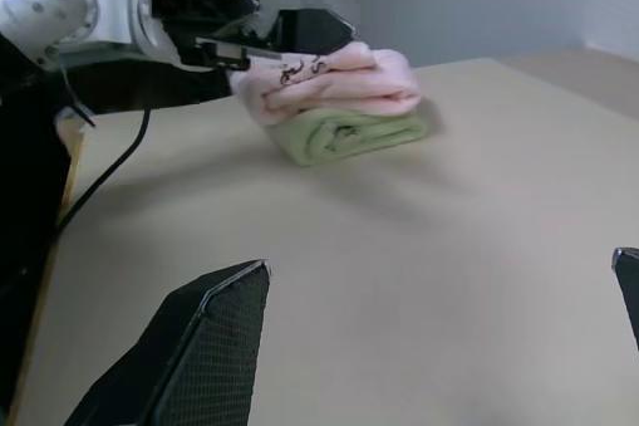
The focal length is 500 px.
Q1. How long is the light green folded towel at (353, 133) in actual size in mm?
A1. 155

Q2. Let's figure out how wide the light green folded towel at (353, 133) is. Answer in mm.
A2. 48

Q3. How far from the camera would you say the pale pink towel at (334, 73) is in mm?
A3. 481

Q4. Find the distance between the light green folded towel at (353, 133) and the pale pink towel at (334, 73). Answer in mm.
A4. 60

